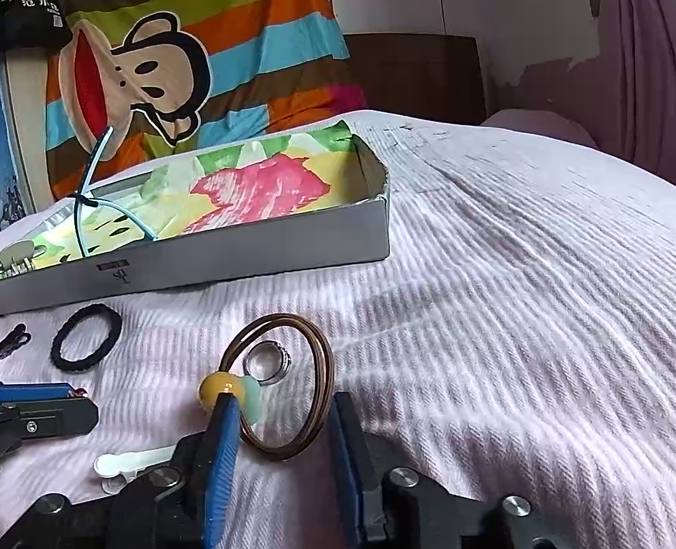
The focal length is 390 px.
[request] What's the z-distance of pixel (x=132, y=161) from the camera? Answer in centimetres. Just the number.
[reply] 124.8
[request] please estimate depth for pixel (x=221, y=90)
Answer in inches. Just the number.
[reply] 55.2
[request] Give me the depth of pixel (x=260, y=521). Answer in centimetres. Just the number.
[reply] 9.3
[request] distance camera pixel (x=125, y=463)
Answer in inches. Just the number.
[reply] 4.6
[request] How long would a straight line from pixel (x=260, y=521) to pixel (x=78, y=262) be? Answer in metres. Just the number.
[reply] 0.193
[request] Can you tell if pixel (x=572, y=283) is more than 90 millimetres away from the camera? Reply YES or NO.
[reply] YES
